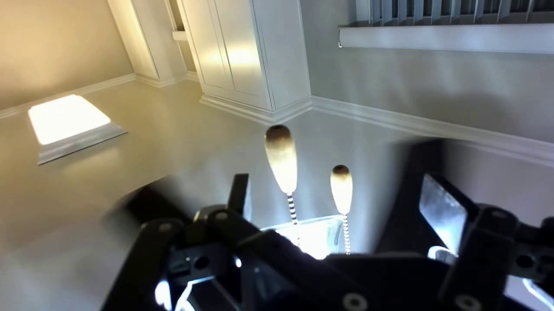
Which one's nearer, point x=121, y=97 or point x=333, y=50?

point x=333, y=50

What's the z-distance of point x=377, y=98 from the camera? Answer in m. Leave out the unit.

1.73

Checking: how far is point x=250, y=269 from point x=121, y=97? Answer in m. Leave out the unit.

3.47

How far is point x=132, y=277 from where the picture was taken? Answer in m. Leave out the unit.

0.09

